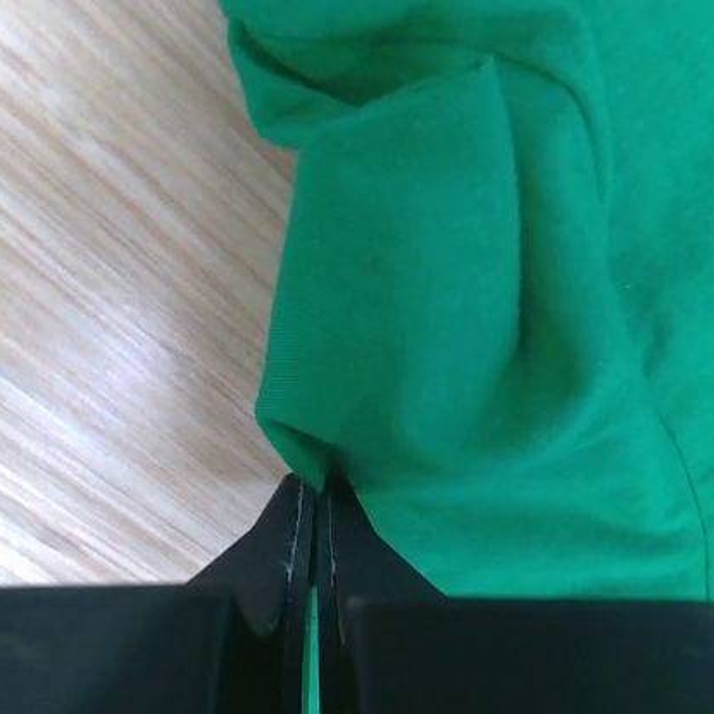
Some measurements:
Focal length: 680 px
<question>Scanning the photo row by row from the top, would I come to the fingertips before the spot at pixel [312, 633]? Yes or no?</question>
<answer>Yes.</answer>
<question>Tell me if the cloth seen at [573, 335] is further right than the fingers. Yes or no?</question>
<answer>Yes.</answer>
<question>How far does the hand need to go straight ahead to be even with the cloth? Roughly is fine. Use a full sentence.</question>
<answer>The fingertips would come level with the cloth after a forward move of 2 centimeters.</answer>
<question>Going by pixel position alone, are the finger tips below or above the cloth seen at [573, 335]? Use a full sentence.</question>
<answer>In the image, the finger tips are below the cloth seen at [573, 335].</answer>
